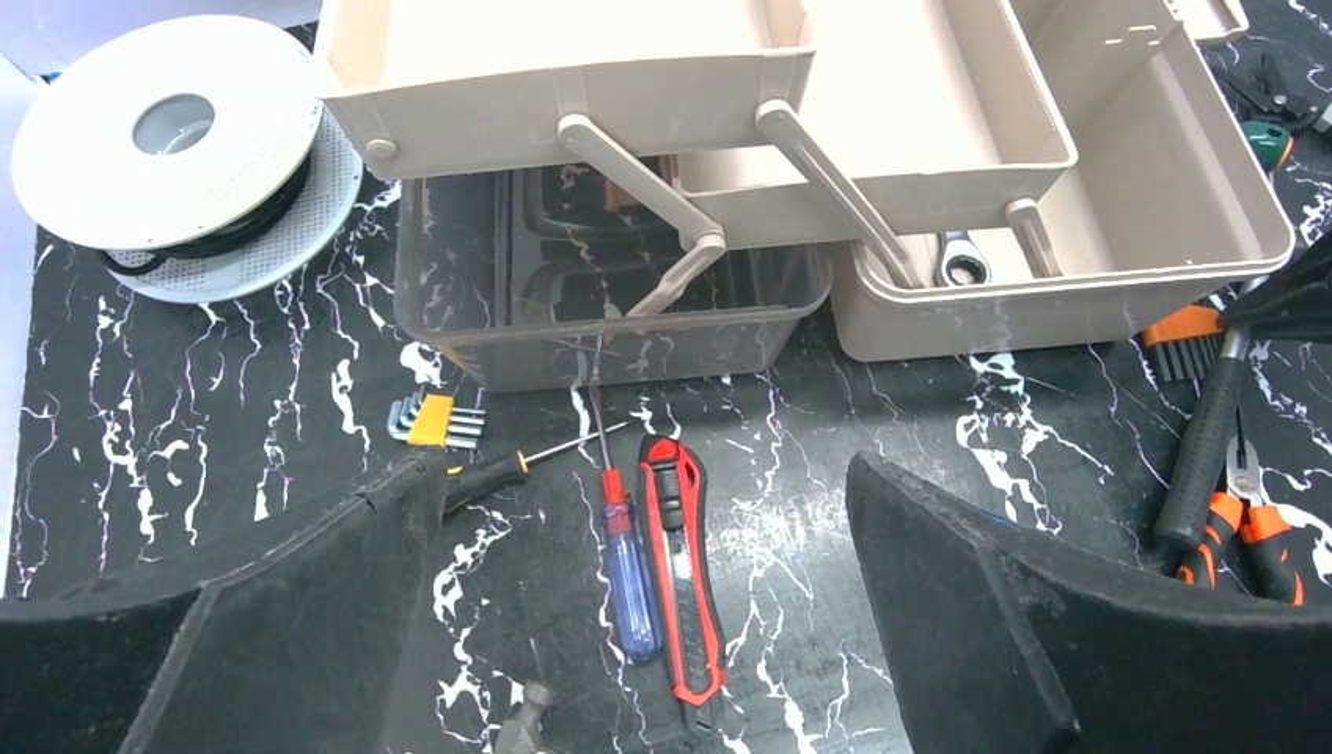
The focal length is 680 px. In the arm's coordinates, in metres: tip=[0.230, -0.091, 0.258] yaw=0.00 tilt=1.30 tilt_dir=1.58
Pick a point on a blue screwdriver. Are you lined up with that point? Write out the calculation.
Blue screwdriver: at (625, 561)
Where the gripper would land, going straight down: (659, 595)
Error right in the image ≈ -0.018 m
Error up in the image ≈ 0.017 m
Image right, in the arm's axes = (cos(yaw), sin(yaw)) = (cos(0.00), sin(0.00)) = (1.000, 0.000)
Image up, in the arm's axes = (-sin(yaw), cos(yaw)) = (0.000, 1.000)
Move = error right × image right + error up × image up = -0.018 × (1.000, 0.000) + 0.017 × (0.000, 1.000) = (-0.018, 0.017) m
New position = tip + move = (0.230, -0.091) + (-0.018, 0.017) = (0.212, -0.074) m
Distance to move = √((-0.018)² + 0.017²) = 0.025 m
Lined up (within 0.02 m)? 0.025 ≥ 0.02, so no
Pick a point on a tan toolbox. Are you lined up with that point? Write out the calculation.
Tan toolbox: at (1167, 226)
Where the gripper would land, going straight down: (659, 595)
Error right in the image ≈ 0.296 m
Error up in the image ≈ 0.200 m
Image right, in the arm's axes = (cos(yaw), sin(yaw)) = (cos(0.00), sin(0.00)) = (1.000, 0.000)
Image up, in the arm's axes = (-sin(yaw), cos(yaw)) = (0.000, 1.000)
Move = error right × image right + error up × image up = 0.296 × (1.000, 0.000) + 0.200 × (0.000, 1.000) = (0.296, 0.200) m
New position = tip + move = (0.230, -0.091) + (0.296, 0.200) = (0.526, 0.109) m
Distance to move = √(0.296² + 0.200²) = 0.357 m
Lined up (within 0.02 m)? 0.357 ≥ 0.02, so no
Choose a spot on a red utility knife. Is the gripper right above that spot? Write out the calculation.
Red utility knife: at (673, 478)
Where the gripper would land, going straight down: (659, 595)
Error right in the image ≈ 0.008 m
Error up in the image ≈ 0.064 m
Image right, in the arm's axes = (cos(yaw), sin(yaw)) = (cos(0.00), sin(0.00)) = (1.000, 0.000)
Image up, in the arm's axes = (-sin(yaw), cos(yaw)) = (0.000, 1.000)
Move = error right × image right + error up × image up = 0.008 × (1.000, 0.000) + 0.064 × (0.000, 1.000) = (0.008, 0.064) m
New position = tip + move = (0.230, -0.091) + (0.008, 0.064) = (0.238, -0.027) m
Distance to move = √(0.008² + 0.064²) = 0.064 m
Lined up (within 0.02 m)? 0.064 ≥ 0.02, so no
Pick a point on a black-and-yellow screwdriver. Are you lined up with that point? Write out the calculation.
Black-and-yellow screwdriver: at (473, 479)
Where the gripper would land, going straight down: (659, 595)
Error right in the image ≈ -0.106 m
Error up in the image ≈ 0.062 m
Image right, in the arm's axes = (cos(yaw), sin(yaw)) = (cos(0.00), sin(0.00)) = (1.000, 0.000)
Image up, in the arm's axes = (-sin(yaw), cos(yaw)) = (0.000, 1.000)
Move = error right × image right + error up × image up = -0.106 × (1.000, 0.000) + 0.062 × (0.000, 1.000) = (-0.106, 0.062) m
New position = tip + move = (0.230, -0.091) + (-0.106, 0.062) = (0.124, -0.029) m
Distance to move = √((-0.106)² + 0.062²) = 0.123 m
Lined up (within 0.02 m)? 0.123 ≥ 0.02, so no
